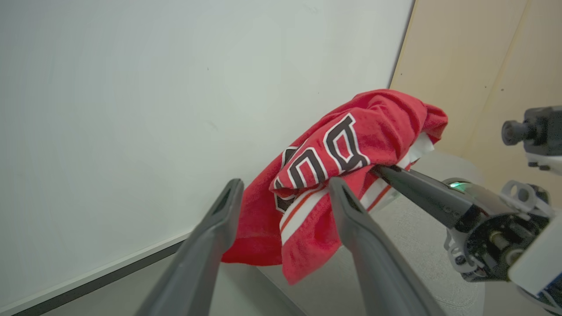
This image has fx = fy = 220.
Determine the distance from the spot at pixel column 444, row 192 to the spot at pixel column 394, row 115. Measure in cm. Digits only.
6.8
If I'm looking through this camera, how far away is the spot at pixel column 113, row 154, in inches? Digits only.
19.6
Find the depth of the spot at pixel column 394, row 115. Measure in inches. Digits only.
6.3
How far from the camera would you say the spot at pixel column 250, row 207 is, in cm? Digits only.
17.7
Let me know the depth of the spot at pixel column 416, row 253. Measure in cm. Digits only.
41.1
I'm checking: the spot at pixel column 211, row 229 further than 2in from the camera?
yes
